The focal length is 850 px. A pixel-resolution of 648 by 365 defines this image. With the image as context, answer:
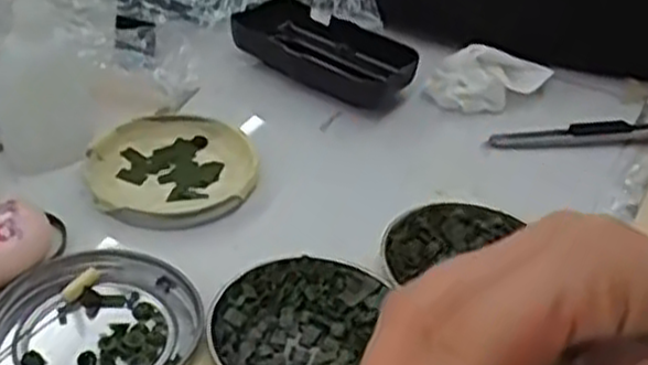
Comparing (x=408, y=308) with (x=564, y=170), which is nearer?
(x=408, y=308)

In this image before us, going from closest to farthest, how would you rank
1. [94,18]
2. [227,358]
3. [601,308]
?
[601,308] < [227,358] < [94,18]

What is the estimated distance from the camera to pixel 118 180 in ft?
1.34

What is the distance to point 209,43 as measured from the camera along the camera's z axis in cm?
51.3

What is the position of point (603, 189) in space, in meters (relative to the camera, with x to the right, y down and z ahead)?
(0.140, 0.003, 0.429)

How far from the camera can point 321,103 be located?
0.48 meters

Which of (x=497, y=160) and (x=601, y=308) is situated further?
(x=497, y=160)

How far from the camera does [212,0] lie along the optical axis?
0.52 metres

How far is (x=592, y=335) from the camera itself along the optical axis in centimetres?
18.4

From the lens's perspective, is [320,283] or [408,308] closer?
[408,308]

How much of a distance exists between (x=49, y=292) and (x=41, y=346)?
28 mm

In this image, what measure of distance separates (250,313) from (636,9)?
1.027 feet

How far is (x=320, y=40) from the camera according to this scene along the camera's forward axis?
1.684 feet

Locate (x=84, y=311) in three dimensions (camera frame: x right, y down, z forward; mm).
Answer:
(-96, 52, 342)

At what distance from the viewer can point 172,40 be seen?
50.6 centimetres

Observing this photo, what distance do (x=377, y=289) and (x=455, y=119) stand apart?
0.507 ft

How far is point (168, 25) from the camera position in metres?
0.51

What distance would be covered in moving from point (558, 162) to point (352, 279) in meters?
0.15

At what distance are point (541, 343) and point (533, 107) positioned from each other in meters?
0.33

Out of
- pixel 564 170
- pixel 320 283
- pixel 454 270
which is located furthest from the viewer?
pixel 564 170

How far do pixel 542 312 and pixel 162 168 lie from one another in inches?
10.54

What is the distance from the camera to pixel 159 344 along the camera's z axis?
0.33m

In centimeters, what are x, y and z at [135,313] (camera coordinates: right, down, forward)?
(-7.5, 5.2, 33.9)
